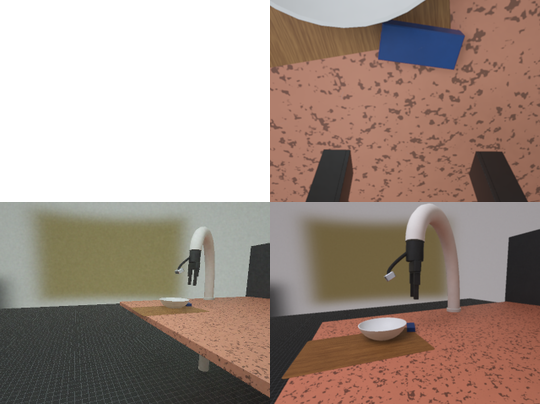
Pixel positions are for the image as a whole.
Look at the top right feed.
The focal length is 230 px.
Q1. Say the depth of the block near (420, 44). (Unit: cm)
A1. 20.5cm

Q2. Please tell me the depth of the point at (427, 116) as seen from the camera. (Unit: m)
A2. 0.277m

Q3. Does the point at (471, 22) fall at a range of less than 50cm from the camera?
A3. Yes

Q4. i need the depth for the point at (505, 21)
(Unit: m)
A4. 0.219m

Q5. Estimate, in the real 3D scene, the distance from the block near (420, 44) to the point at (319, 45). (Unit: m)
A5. 0.100m

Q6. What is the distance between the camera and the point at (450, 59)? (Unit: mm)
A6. 216mm

